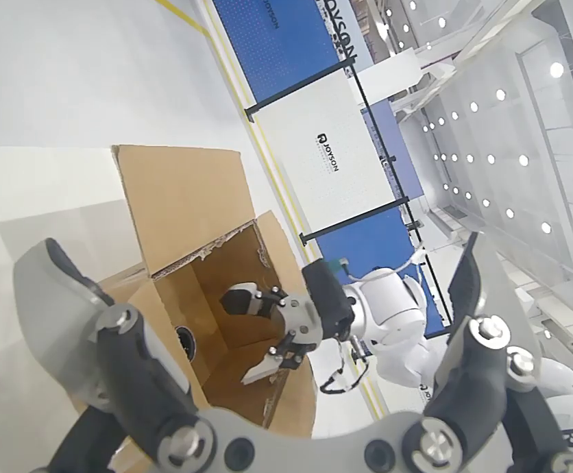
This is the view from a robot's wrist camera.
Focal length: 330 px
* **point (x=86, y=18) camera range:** 5.1 feet
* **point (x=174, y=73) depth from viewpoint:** 7.2 feet
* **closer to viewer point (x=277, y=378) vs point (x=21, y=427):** point (x=21, y=427)
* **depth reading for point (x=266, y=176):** 10.3 feet
